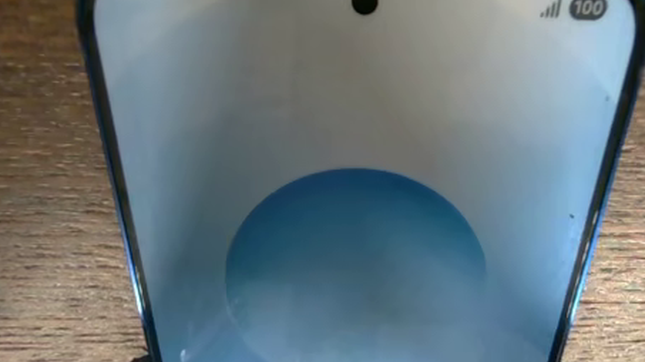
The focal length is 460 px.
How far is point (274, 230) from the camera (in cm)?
7.4
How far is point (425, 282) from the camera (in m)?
0.079
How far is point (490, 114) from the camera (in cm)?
6.6
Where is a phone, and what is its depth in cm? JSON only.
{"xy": [365, 113], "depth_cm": 6.6}
